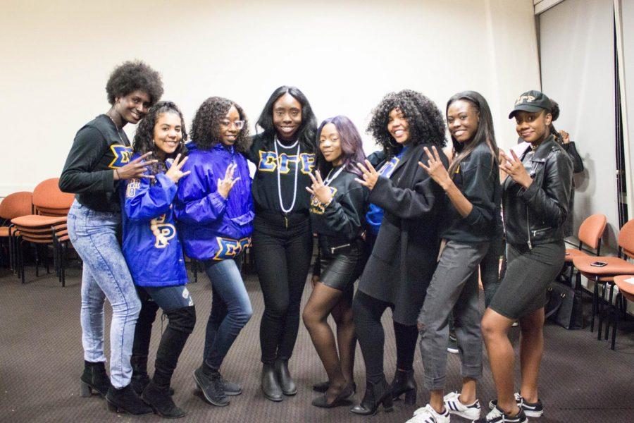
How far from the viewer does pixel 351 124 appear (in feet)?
8.07

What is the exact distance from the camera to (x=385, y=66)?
18.9ft

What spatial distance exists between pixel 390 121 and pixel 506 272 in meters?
0.86

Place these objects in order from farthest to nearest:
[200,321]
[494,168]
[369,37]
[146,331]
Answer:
[369,37] > [200,321] > [146,331] > [494,168]

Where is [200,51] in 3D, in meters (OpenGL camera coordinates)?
(-1.31, 1.80, -5.82)

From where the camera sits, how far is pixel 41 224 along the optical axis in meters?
4.98

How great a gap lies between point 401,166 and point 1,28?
218 inches

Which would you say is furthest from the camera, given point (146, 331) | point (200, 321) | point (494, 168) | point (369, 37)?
point (369, 37)

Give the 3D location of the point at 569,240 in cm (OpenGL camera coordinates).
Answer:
(242, -27, -498)

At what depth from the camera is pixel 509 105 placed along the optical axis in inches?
223

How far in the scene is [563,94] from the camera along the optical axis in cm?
509

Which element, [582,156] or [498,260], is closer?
[498,260]

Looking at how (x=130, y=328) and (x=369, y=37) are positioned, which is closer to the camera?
(x=130, y=328)

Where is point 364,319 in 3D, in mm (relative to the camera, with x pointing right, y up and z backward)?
(222, -502, -2428)

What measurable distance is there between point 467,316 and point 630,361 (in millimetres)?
1512

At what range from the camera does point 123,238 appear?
2.37 m

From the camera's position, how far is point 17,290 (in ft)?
15.8

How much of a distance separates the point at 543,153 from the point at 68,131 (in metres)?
5.33

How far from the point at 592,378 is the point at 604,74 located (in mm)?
2667

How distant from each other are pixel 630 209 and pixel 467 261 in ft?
8.39

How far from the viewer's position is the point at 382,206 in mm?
2258

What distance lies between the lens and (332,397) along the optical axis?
2564 mm

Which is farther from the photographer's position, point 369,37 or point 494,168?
point 369,37
